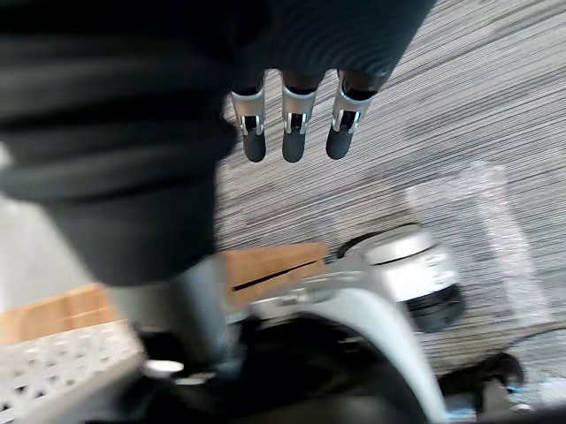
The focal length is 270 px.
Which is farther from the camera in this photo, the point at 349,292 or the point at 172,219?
the point at 349,292

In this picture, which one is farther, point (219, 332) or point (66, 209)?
point (219, 332)

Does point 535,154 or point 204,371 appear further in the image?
point 535,154

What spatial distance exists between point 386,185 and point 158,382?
60.4cm

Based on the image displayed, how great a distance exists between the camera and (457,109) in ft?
1.78

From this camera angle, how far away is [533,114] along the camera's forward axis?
0.50 m

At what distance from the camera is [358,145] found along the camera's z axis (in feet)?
2.01

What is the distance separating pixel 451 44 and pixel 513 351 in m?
0.64

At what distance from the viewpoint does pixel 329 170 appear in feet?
2.11

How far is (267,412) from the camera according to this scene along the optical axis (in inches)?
4.42

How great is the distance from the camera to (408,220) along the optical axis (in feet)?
1.94

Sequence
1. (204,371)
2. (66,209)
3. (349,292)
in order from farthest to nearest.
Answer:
(349,292), (204,371), (66,209)

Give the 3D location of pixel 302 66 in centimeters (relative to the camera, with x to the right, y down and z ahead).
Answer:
(0.6, -3.8, 6.4)

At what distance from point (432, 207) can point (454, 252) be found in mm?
106

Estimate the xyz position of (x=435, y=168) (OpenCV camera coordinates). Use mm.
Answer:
(338, -115, 566)

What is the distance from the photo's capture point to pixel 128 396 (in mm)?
86

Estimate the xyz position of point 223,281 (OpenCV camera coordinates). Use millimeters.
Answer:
(-17, 18, 83)

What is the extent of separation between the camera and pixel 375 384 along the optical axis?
0.433 ft

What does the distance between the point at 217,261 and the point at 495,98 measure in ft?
2.23

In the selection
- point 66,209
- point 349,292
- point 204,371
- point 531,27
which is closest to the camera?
point 66,209

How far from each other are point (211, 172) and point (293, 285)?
15.1 cm

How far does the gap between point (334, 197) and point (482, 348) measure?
452 millimetres

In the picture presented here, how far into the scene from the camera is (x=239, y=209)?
0.74m
